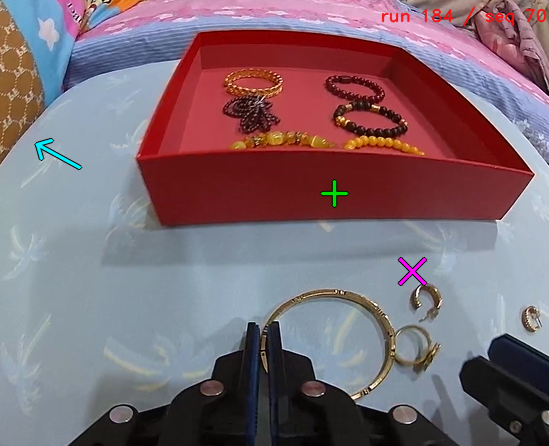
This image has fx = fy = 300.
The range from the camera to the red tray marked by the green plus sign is 14.6 cm.
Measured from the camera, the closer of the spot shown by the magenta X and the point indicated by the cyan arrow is the spot shown by the magenta X.
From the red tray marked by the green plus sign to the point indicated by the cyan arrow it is 28.0 cm.
